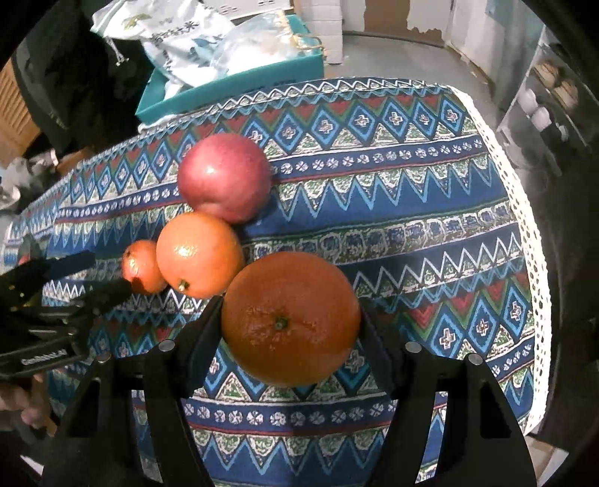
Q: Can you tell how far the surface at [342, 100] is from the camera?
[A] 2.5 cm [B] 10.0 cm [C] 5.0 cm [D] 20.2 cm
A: D
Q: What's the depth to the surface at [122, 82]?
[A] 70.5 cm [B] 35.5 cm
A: B
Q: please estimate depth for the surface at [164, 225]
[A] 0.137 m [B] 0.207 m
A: B
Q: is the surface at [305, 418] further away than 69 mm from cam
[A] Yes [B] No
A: A
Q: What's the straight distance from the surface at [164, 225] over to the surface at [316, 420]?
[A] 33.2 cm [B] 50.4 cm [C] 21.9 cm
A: C
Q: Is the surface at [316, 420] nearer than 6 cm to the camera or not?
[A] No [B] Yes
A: A
